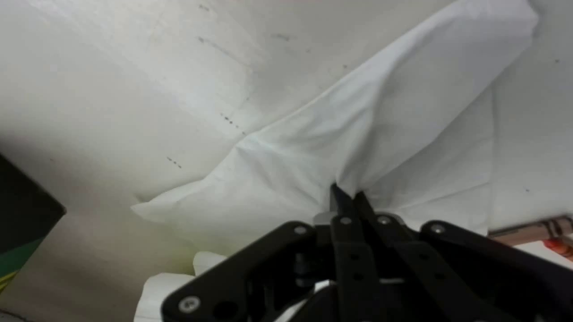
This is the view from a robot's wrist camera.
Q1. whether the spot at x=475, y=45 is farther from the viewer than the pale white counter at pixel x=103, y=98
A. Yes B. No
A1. B.

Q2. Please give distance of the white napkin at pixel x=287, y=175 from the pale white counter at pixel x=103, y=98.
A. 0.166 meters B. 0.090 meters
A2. B.

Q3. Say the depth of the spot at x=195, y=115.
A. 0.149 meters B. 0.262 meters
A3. A.

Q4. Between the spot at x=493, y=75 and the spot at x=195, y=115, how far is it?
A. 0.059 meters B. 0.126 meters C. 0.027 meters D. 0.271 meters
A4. B.

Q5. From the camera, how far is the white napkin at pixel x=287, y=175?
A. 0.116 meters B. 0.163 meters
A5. B.

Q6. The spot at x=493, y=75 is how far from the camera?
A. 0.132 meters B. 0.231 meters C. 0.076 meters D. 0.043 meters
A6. A.

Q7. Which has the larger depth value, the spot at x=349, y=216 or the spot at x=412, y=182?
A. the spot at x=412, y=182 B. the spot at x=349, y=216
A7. A.

